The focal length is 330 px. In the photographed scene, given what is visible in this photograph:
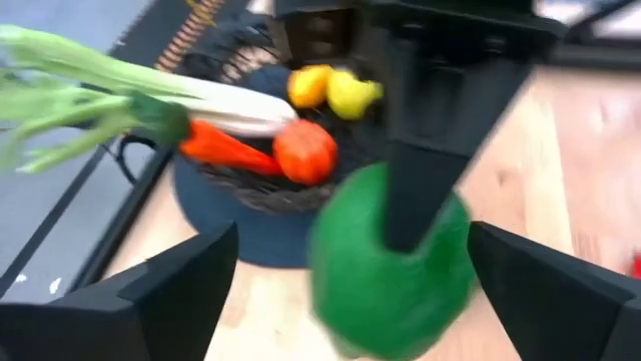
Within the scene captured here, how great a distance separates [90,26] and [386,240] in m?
3.070

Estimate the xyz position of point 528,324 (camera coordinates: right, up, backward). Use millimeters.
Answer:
(51, -35, -80)

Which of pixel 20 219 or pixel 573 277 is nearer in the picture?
pixel 573 277

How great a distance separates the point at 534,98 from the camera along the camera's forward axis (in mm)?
475

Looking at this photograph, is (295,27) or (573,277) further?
(295,27)

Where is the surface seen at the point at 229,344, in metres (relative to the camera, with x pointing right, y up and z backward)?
(-0.099, -0.170, -0.341)

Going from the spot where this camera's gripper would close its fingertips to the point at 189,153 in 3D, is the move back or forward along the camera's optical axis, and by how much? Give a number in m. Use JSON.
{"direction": "forward", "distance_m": 0.230}

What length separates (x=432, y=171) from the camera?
0.331 ft

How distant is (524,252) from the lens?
80 millimetres

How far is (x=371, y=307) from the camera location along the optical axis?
0.112 m

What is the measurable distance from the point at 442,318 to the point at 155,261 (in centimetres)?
9.6

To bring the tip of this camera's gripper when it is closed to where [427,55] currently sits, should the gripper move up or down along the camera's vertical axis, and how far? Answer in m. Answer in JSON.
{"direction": "up", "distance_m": 0.061}

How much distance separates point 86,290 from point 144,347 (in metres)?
0.016

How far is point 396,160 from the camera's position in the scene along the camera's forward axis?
10.2 centimetres

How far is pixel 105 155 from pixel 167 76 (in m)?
1.655

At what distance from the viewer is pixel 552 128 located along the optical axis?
44.3cm

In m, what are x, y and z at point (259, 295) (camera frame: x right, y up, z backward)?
(-0.071, -0.126, -0.366)

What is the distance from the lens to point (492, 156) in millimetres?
429

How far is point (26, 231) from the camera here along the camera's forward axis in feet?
4.894

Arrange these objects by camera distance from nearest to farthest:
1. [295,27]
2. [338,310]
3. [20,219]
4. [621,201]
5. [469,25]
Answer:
[469,25]
[338,310]
[295,27]
[621,201]
[20,219]

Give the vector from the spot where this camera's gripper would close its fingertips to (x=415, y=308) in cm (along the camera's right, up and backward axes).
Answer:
(2.2, -2.4, -0.2)

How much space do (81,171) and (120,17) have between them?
1401 mm

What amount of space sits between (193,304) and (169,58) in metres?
2.296

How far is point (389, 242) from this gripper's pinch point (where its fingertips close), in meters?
0.012

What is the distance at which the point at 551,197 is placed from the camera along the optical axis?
391 millimetres

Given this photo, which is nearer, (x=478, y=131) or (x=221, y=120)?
(x=478, y=131)

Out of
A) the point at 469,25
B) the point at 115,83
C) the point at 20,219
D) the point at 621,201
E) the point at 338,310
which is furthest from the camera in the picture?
the point at 20,219
